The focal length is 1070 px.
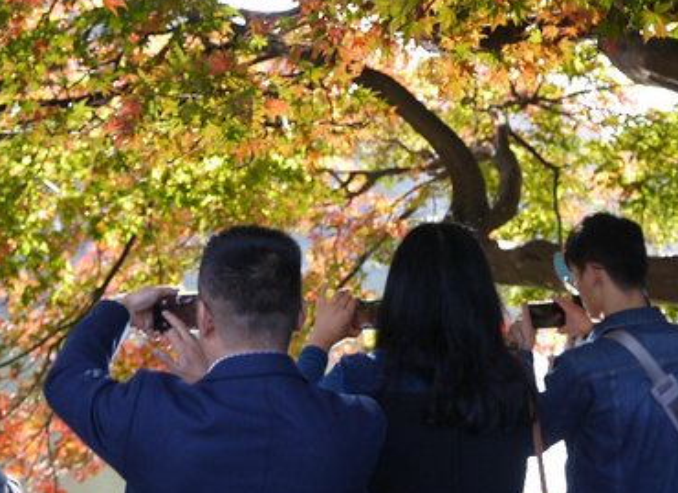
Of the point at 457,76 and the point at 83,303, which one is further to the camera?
the point at 83,303

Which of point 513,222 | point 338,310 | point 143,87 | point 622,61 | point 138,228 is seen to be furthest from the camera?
point 513,222

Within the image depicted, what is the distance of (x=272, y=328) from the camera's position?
216 centimetres

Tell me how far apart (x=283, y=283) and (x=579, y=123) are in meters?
8.28

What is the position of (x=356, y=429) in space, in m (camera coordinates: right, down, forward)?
(0.04, 0.36, 2.15)

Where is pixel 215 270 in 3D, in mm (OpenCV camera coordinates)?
(-246, 46, 2182)

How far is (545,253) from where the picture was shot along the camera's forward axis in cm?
724

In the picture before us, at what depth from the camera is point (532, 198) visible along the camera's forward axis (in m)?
10.3

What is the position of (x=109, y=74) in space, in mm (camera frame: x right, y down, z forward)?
(-1133, -856, 5329)

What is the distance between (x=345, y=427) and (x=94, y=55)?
3743 millimetres

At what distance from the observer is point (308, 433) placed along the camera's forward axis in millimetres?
2096

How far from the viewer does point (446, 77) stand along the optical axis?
6.82 meters

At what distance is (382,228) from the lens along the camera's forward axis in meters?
9.83

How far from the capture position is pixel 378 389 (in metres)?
2.40

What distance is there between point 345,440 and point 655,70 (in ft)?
14.7

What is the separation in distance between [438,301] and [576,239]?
0.90 m

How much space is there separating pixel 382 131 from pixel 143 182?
2.76m

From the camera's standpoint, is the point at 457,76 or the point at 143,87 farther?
the point at 457,76

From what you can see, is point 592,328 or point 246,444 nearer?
point 246,444

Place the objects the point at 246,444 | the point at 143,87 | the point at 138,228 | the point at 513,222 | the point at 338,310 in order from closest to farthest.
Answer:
1. the point at 246,444
2. the point at 338,310
3. the point at 143,87
4. the point at 138,228
5. the point at 513,222

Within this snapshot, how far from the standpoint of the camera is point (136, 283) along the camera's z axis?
9.25 meters

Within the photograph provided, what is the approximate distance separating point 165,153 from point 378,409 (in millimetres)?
3863

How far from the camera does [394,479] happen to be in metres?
2.35
